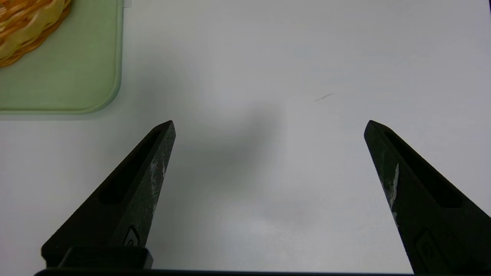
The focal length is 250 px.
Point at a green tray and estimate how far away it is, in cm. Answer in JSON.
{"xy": [62, 81], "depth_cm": 22.8}
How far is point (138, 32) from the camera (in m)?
0.242
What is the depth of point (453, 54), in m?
0.274
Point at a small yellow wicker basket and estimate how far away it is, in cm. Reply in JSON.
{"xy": [31, 17], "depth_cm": 18.7}
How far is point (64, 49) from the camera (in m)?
0.232
